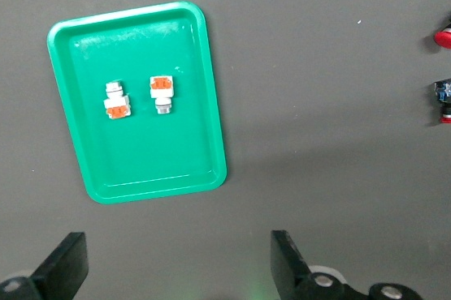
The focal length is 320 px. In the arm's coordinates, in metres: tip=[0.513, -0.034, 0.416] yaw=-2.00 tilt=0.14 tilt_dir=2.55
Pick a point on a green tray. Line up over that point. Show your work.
Green tray: at (205, 96)
Spot straight below the gripper: (199, 115)
Error right in the picture ≈ 0.011 m
Error up in the picture ≈ 0.035 m
Picture right, in the arm's axes = (cos(yaw), sin(yaw)) = (cos(-2.00), sin(-2.00)) = (-0.416, -0.909)
Picture up, in the arm's axes = (-sin(yaw), cos(yaw)) = (0.909, -0.416)
Move = error right · picture right + error up · picture up = 0.011 · (-0.416, -0.909) + 0.035 · (0.909, -0.416) = (0.027, -0.025) m
Goal = tip + move = (0.513, -0.034) + (0.027, -0.025) = (0.540, -0.059) m
Distance to move = √(0.027² + (-0.025)²) = 0.037 m
Lined up to begin with (within 0.02 m)? 0.037 ≥ 0.02, so no
